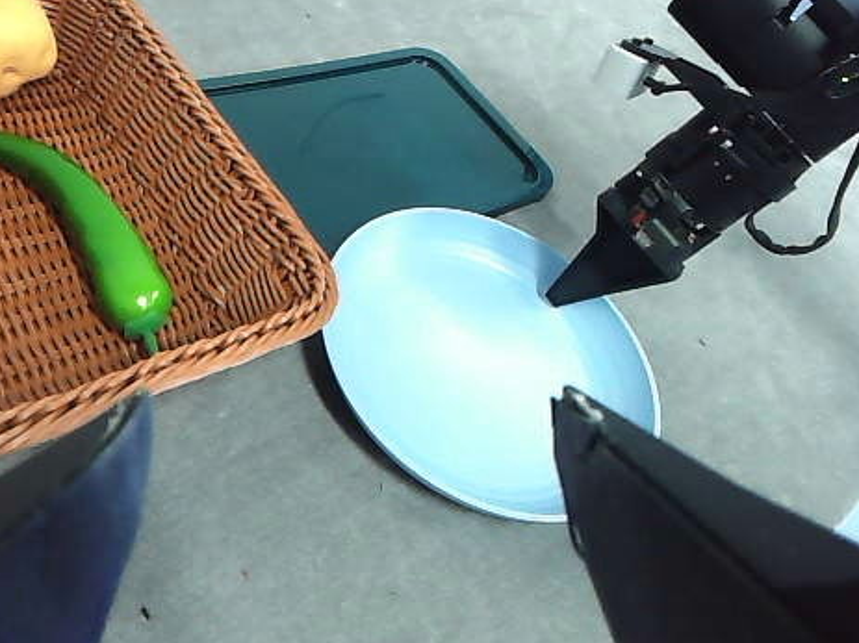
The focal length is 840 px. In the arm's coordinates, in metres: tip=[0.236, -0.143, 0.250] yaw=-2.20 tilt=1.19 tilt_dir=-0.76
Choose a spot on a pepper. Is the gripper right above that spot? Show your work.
Pepper: pixel (73, 225)
Spot straight below the gripper: below the picture
Offset right in the picture ≈ -0.079 m
Offset up in the picture ≈ 0.217 m
Picture right, in the arm's axes = (cos(yaw), sin(yaw)) = (cos(-2.20), sin(-2.20)) = (-0.589, -0.808)
Picture up, in the arm's axes = (-sin(yaw), cos(yaw)) = (0.808, -0.589)
Move = offset right * picture right + offset up * picture up = -0.079 * (-0.589, -0.808) + 0.217 * (0.808, -0.589) = (0.222, -0.064) m
New position = tip + move = (0.236, -0.143) + (0.222, -0.064) = (0.458, -0.207) m
Distance to move = sqrt(0.222^2 + (-0.064)^2) = 0.231 m
Lined up (within 0.02 m)? 0.231 >= 0.02, so no
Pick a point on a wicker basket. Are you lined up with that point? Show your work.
Wicker basket: pixel (234, 199)
Spot straight below the gripper: below the picture
Offset right in the picture ≈ -0.008 m
Offset up in the picture ≈ 0.248 m
Picture right, in the arm's axes = (cos(yaw), sin(yaw)) = (cos(-2.20), sin(-2.20)) = (-0.589, -0.808)
Picture up, in the arm's axes = (-sin(yaw), cos(yaw)) = (0.808, -0.589)
Move = offset right * picture right + offset up * picture up = -0.008 * (-0.589, -0.808) + 0.248 * (0.808, -0.589) = (0.205, -0.140) m
New position = tip + move = (0.236, -0.143) + (0.205, -0.140) = (0.441, -0.283) m
Distance to move = sqrt(0.205^2 + (-0.140)^2) = 0.248 m
Lined up (within 0.02 m)? 0.248 >= 0.02, so no
